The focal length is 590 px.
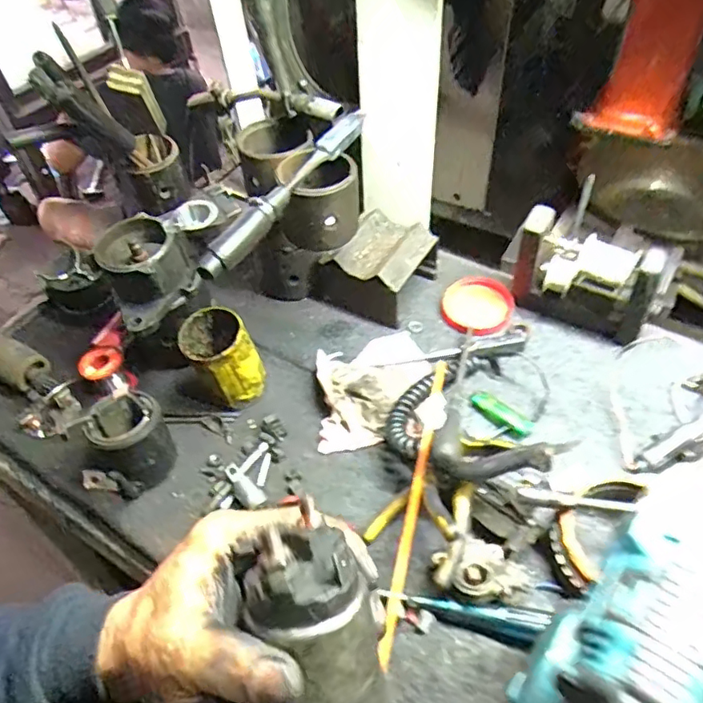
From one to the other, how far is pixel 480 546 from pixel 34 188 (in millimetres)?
1765

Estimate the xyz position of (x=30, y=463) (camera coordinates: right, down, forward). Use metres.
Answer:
(-0.369, 0.128, 0.675)

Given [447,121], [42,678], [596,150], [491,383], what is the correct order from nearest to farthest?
[42,678] < [491,383] < [447,121] < [596,150]

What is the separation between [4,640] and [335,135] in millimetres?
520

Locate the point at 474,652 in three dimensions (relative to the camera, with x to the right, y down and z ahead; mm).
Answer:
(110, 269, 524)

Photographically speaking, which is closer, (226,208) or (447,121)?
(226,208)

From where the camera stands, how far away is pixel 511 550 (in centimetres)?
55.1

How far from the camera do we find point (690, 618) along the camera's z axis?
0.232 metres

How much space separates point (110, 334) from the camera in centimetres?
70.3

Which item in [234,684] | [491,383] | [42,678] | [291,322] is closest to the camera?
[234,684]

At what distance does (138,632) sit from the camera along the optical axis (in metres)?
0.267

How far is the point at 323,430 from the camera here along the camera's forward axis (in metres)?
0.660

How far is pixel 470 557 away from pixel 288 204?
1.264ft

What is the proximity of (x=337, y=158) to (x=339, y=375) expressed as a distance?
0.241m

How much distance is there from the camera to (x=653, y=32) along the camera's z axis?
74.1cm

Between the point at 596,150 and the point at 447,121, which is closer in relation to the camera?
the point at 447,121

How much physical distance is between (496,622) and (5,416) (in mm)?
568

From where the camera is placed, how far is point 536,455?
0.521 metres

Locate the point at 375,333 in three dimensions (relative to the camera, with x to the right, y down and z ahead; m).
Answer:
(0.031, -0.023, 0.747)

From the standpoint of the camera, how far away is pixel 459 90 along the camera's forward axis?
1.045 m

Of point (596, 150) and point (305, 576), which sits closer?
point (305, 576)

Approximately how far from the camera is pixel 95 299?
0.737m

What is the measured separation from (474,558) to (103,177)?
1.578 m
